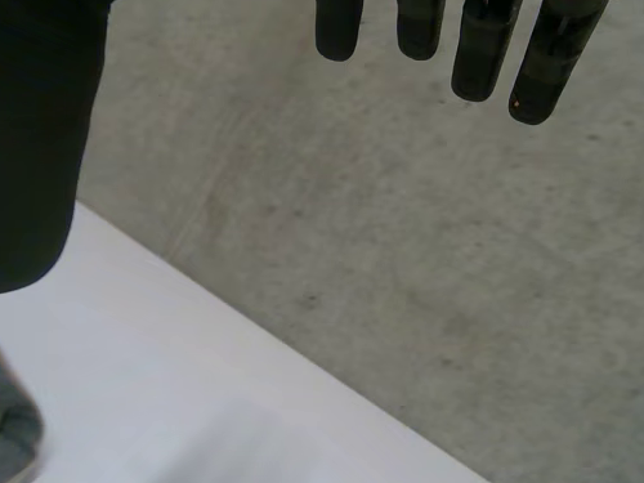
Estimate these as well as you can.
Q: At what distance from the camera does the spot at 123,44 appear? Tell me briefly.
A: From the lens, the spot at 123,44 is about 72.2 cm away.
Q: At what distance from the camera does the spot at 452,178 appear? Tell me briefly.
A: From the lens, the spot at 452,178 is about 65.1 cm away.
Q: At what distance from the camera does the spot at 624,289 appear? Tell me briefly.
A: From the lens, the spot at 624,289 is about 62.4 cm away.
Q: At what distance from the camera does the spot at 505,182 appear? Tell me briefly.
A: From the lens, the spot at 505,182 is about 63.8 cm away.
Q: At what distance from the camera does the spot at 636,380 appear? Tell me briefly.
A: From the lens, the spot at 636,380 is about 63.4 cm away.
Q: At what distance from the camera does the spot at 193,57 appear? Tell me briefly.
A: From the lens, the spot at 193,57 is about 70.2 cm away.
